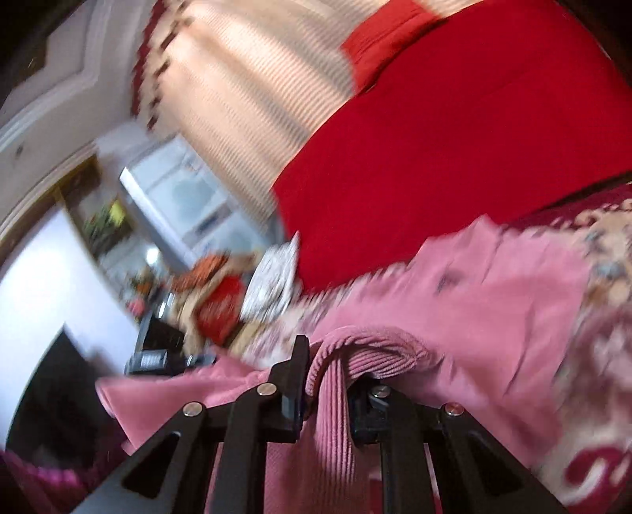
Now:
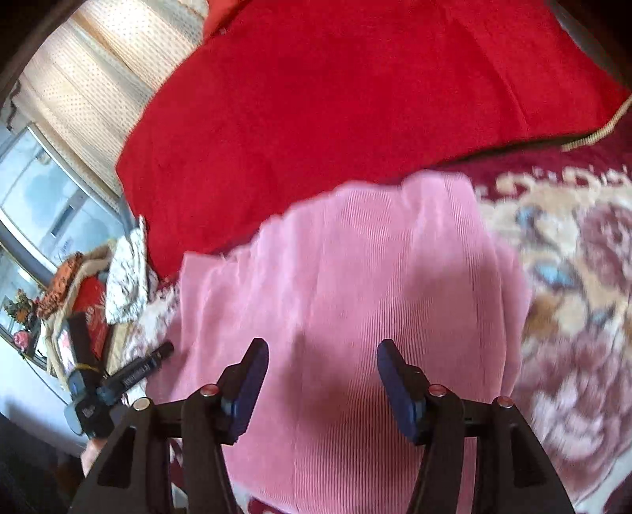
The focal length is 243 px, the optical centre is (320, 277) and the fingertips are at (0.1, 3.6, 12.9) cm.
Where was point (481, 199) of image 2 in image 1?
[563, 230]
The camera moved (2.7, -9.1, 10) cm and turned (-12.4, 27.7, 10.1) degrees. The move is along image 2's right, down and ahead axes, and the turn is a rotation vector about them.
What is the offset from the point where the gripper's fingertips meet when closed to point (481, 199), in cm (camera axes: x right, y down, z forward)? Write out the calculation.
Match in image 1: (563, 230)
Lens distortion: too large to triangulate
Depth by eye ≈ 21.4 cm
Right of the camera ≈ 17.7 cm
Down from the camera ≈ -8.5 cm
From the fingertips = (right, down, depth) - fingertips = (17.7, -8.5, 21.4) - (0.1, 3.6, 12.9) = (17.6, -12.1, 8.5) cm
Between the fingers? no
